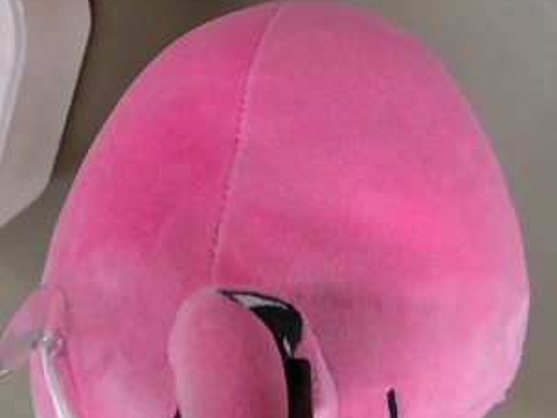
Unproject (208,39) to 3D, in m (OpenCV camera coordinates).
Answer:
(-0.020, -0.048, 0.198)

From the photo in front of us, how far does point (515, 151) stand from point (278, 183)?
31.9 cm

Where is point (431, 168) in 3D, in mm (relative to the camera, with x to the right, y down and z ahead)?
(39, -10, 180)

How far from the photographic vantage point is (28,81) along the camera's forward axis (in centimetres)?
39.0

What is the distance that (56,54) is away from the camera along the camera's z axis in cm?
42.4

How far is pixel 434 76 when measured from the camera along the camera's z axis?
19.1 cm

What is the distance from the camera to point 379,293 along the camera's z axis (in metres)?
0.174

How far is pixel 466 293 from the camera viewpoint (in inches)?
7.01

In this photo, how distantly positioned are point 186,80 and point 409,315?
0.084 metres

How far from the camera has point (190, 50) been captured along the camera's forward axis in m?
0.198

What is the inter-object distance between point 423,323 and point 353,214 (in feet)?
0.103

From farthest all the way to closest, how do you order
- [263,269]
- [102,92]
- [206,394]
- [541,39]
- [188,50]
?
[102,92]
[541,39]
[188,50]
[263,269]
[206,394]

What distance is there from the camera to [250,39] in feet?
0.633

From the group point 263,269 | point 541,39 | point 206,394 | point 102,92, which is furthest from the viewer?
point 102,92

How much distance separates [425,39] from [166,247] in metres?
0.319

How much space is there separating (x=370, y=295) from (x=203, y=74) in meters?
0.073

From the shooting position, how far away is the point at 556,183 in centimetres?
45.5

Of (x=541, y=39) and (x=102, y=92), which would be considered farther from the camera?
(x=102, y=92)

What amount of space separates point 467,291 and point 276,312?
0.050 meters

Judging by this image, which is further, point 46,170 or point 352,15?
point 46,170

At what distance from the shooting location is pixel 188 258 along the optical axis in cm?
17.0

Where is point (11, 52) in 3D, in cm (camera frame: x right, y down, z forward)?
(-13.1, -7.7, 34.6)

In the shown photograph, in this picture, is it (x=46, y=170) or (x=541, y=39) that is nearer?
(x=541, y=39)
